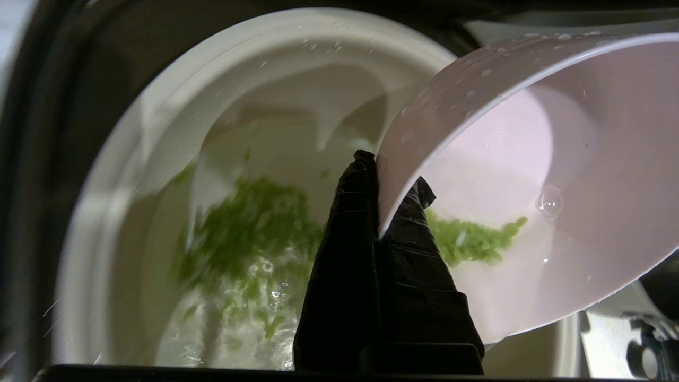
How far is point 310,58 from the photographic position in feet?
0.635

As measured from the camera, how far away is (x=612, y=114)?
0.129 meters

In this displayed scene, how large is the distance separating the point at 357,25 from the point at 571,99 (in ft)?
0.362

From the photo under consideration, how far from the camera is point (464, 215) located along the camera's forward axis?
0.537ft

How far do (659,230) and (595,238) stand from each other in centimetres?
2.1

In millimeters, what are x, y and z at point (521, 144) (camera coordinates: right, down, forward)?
(78, -23, 149)

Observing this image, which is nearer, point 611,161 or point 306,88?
point 611,161

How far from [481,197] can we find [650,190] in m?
0.061

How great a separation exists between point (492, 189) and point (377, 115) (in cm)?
10.2

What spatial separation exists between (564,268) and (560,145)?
56 mm

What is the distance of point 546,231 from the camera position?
0.164 meters

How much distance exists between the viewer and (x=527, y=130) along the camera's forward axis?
0.145 m

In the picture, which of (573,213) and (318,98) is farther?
(318,98)

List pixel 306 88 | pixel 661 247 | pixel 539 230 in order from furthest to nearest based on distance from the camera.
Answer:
1. pixel 306 88
2. pixel 539 230
3. pixel 661 247

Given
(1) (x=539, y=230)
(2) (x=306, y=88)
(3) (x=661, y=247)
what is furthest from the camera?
(2) (x=306, y=88)

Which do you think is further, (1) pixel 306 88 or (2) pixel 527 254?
(1) pixel 306 88

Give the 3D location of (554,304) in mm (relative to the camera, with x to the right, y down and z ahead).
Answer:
(96, 47, 155)

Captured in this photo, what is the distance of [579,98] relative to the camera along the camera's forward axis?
0.132 meters

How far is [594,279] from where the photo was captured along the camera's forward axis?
0.148m

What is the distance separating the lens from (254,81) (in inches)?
7.31

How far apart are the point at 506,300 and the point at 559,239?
3.7 centimetres

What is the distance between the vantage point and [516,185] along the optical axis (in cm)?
15.9

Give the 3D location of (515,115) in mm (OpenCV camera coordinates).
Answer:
(72, -34, 142)
